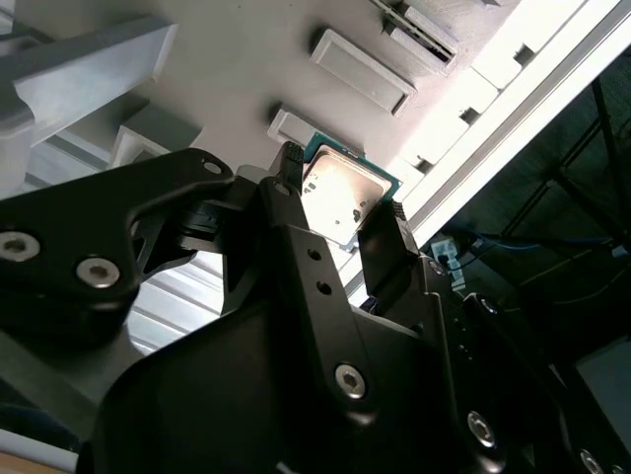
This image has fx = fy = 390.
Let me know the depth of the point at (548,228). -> 123.7 cm.
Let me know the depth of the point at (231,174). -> 11.1 cm.
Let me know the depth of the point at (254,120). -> 23.2 cm.
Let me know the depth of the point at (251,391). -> 6.4 cm.
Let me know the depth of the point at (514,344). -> 10.4 cm.
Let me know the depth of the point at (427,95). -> 22.0 cm.
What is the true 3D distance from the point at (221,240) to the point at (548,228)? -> 136.7 cm.
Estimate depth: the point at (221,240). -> 11.0 cm.
